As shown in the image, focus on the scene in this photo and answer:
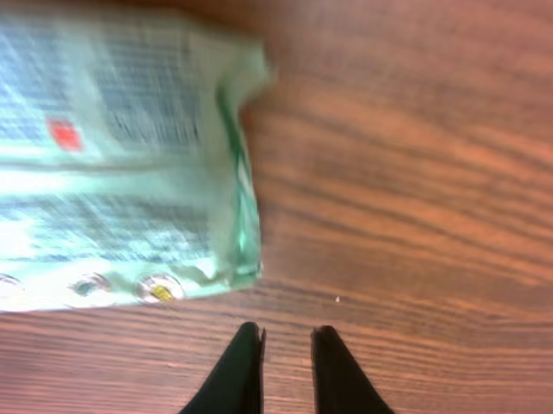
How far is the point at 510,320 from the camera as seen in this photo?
16.3 cm

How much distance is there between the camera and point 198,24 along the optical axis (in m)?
0.101

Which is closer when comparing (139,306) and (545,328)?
(139,306)

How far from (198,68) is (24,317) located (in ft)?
0.346

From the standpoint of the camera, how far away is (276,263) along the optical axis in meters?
0.137

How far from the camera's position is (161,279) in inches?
4.35

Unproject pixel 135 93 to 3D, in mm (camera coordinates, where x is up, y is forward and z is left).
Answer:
(26, 90, 32)

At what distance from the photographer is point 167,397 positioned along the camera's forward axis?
16.0 centimetres

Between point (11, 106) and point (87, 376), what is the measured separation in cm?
10.8

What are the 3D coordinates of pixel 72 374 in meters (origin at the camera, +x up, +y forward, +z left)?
(-0.062, 0.149, 0.076)

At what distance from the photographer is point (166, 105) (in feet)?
0.307

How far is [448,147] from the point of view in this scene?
12.4 centimetres

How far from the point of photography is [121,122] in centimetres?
9.2

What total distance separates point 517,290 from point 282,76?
0.131 meters

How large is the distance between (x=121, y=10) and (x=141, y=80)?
0.023 meters

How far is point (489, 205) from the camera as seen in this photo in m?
0.135

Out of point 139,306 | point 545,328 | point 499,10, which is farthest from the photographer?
point 545,328

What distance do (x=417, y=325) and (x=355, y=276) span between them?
40mm

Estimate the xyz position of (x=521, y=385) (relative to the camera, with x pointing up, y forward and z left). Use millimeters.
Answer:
(-89, 185, -122)

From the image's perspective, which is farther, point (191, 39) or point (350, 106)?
point (350, 106)

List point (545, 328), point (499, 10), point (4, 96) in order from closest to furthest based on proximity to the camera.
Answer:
1. point (4, 96)
2. point (499, 10)
3. point (545, 328)

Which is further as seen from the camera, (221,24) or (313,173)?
(313,173)

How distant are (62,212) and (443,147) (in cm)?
11.2
